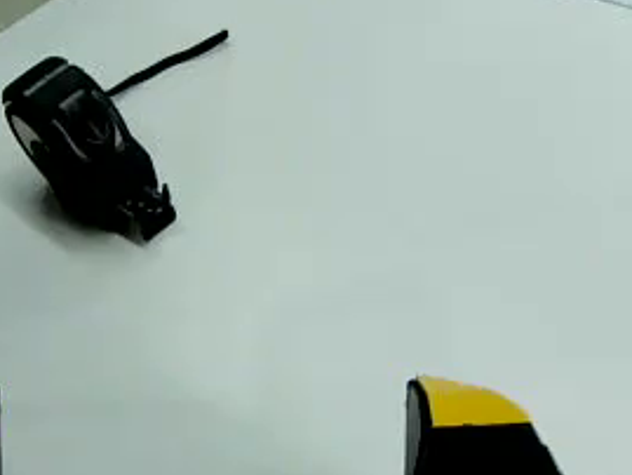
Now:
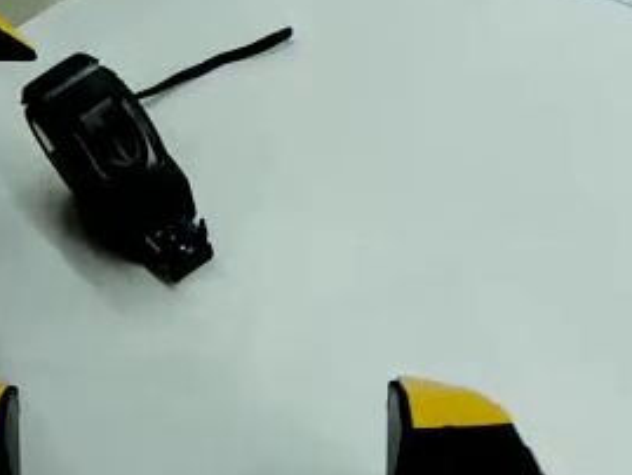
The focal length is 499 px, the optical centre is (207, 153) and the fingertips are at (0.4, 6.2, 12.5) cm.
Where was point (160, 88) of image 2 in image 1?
[115, 90]
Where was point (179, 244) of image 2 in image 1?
[147, 208]
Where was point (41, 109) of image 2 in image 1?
[21, 104]
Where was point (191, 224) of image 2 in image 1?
[155, 192]
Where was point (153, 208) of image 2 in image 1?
[121, 186]
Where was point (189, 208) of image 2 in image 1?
[152, 180]
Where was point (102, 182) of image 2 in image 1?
[79, 159]
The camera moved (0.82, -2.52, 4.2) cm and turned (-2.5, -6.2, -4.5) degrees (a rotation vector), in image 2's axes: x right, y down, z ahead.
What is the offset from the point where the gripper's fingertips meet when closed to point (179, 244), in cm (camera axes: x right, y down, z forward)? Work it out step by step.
Same point in image 1: (147, 208)
Lens distortion: small
Without the rotation = (147, 208) rotated by (2.5, 6.2, 4.5) degrees = (198, 183)
Disparity in y = 183 - 244 = -61 px
Pixels from centre = 183 - 153 = 30 px
Depth = (focal length · move down - pixels from centre · move ahead) / disparity = (499 · (-2.52) - 30 · 4.2) / (-61) = (-1257.48 - 126) / (-61) = -1383.48 / (-61) = 22.7 cm
Right of the camera = (x - centre x) · depth / focal length = (179 - 207) · 22.7 / 499 = -1.3 cm
Down from the camera = (y - centre y) · depth / focal length = (244 - 153) · 22.7 / 499 = 4.1 cm
From the fingertips = (right, down, depth) - fingertips = (-1.3, 4.1, 22.7) - (0.4, 6.2, 12.5) = (-1.7, -2.1, 10.2) cm
Between the fingers? no
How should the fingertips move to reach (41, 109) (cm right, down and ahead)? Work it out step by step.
Same point in image 1: (21, 104)
Lens distortion: too large to triangulate
Depth ≈ 22.2 cm
Right of the camera ≈ -7.7 cm
Down from the camera ≈ -2.1 cm
From the fingertips = (right, down, depth) - fingertips = (-7.7, -2.1, 22.2) - (0.4, 6.2, 12.5) = (-8.1, -8.3, 9.7) cm
Between the fingers? no
